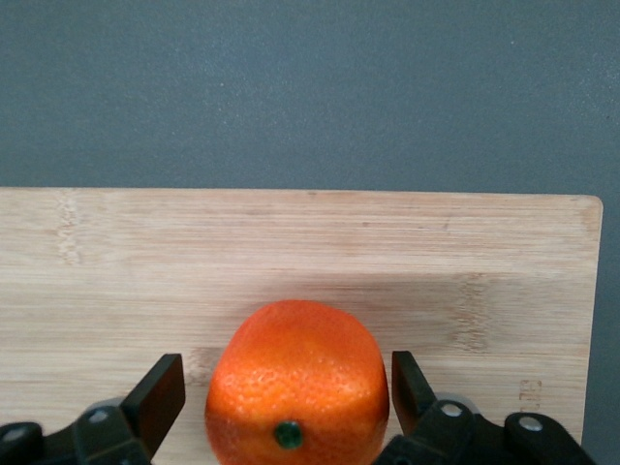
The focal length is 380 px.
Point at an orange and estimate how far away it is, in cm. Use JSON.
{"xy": [297, 396], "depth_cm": 11.6}
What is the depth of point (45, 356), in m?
0.177
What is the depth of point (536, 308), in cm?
16.8
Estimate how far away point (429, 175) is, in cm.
17.6
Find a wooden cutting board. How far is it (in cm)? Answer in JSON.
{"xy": [119, 278], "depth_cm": 17.2}
